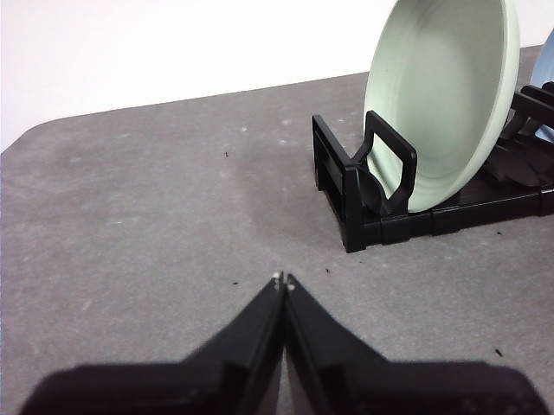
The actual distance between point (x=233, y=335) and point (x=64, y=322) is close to 0.256 metres.
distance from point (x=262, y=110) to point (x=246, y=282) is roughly 0.389 metres
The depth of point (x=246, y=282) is 0.305 metres.
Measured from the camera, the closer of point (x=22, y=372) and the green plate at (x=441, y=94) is point (x=22, y=372).
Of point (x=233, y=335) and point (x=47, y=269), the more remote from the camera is point (x=47, y=269).
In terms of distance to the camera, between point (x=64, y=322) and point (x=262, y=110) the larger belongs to point (x=262, y=110).
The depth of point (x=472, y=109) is 0.282 metres.
